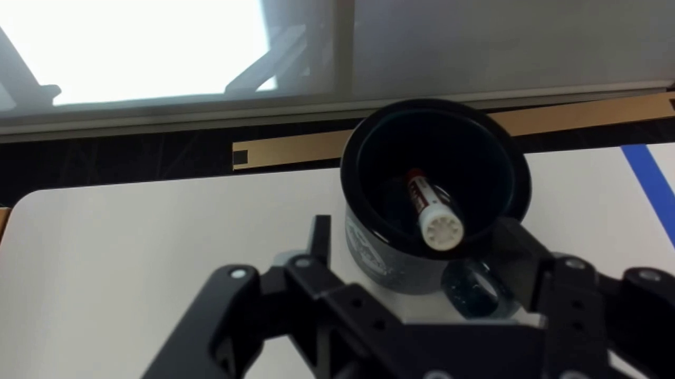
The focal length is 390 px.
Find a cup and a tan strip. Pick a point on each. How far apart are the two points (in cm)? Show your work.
Cup: pixel (434, 136), depth ≈ 25.0 cm
Tan strip: pixel (272, 151), depth ≈ 122.3 cm
Gap in the image plane ≈ 28.7 cm
Depth gap = 122.3 - 25.0 = 97.3 cm
Straight-line distance = √(gap in the image plane² + depth gap²) = √(28.7² + 97.3²) = 101.4 cm
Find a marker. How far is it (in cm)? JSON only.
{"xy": [441, 227], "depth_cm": 18.2}
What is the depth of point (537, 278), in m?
0.128
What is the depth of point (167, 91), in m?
1.152
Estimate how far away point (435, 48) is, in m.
1.135
